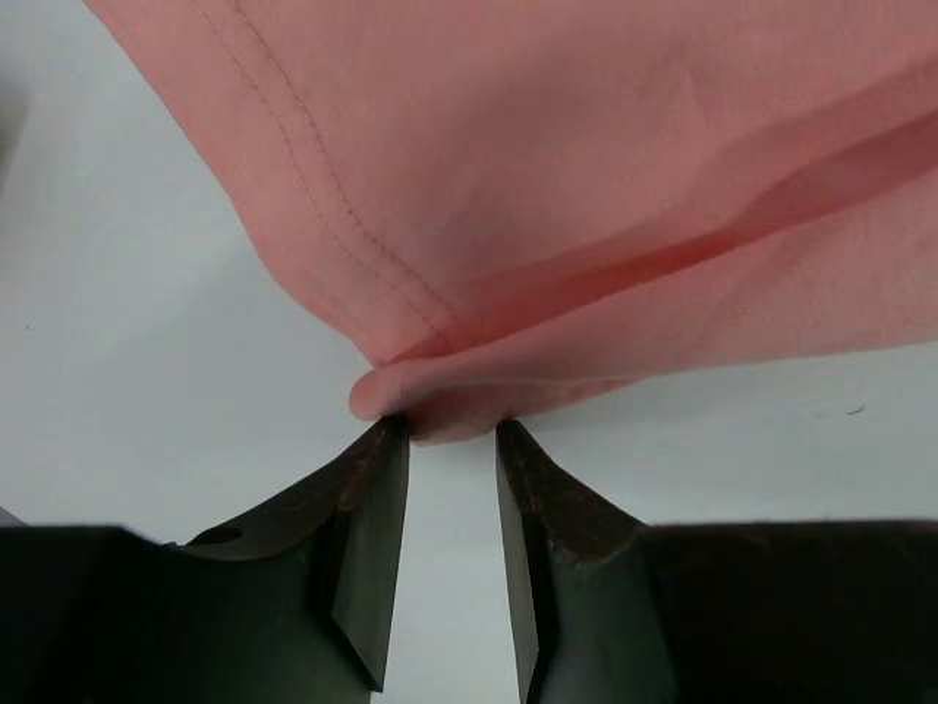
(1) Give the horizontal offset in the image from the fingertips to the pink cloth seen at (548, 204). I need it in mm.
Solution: Right 20 millimeters
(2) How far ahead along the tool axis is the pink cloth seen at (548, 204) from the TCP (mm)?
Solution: 10 millimeters
